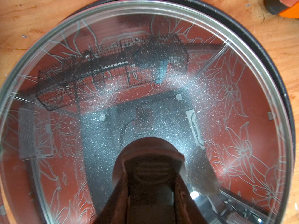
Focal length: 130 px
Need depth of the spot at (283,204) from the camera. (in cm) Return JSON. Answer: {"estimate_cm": 12.8}
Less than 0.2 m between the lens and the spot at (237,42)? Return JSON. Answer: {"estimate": true}
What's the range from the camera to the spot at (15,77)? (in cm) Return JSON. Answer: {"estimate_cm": 12.0}
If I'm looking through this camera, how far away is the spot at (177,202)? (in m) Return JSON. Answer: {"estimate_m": 0.069}
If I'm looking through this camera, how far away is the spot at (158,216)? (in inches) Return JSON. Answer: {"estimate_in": 2.6}
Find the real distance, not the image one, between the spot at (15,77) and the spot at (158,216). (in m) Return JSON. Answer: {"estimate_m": 0.165}
